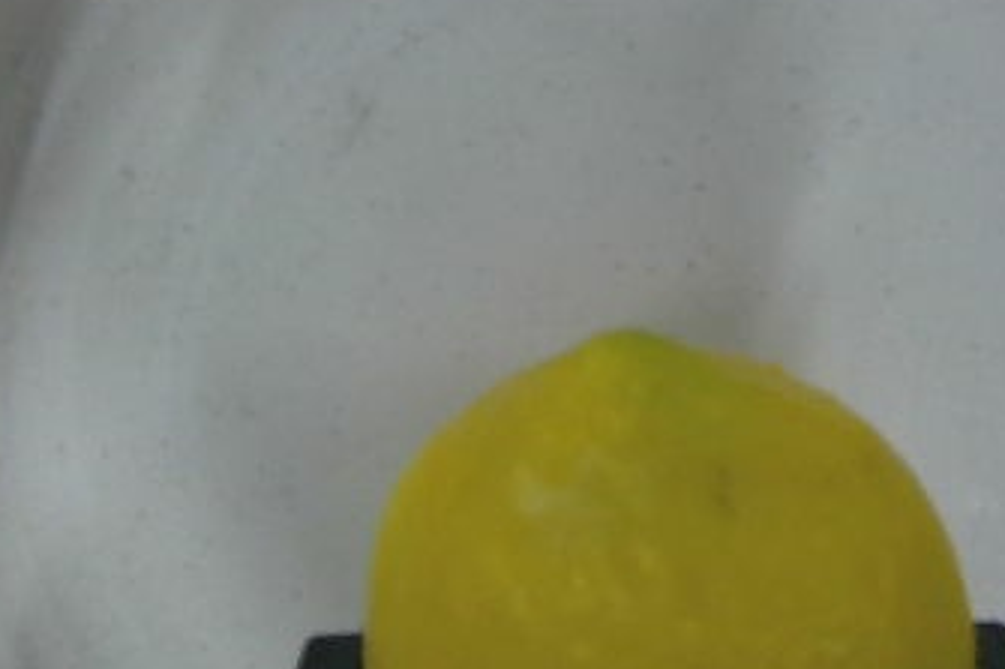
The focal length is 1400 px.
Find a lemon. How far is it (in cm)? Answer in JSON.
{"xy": [673, 643], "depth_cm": 11.5}
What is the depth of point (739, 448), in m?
0.124
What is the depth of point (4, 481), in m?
0.172
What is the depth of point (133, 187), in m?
0.168
